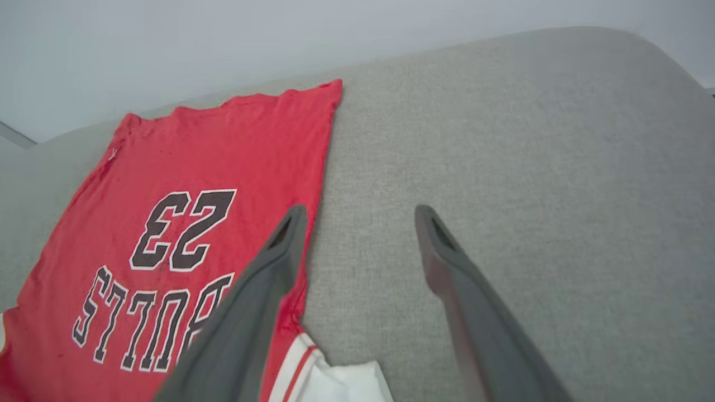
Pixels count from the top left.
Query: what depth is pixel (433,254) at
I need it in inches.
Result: 3 in.
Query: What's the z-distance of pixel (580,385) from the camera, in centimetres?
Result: 14 cm.
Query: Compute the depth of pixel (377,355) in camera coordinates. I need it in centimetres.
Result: 17 cm.
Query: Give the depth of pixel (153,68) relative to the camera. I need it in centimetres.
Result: 55 cm.
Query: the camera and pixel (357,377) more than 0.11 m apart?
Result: Yes.
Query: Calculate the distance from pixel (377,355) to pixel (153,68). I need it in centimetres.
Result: 68 cm.
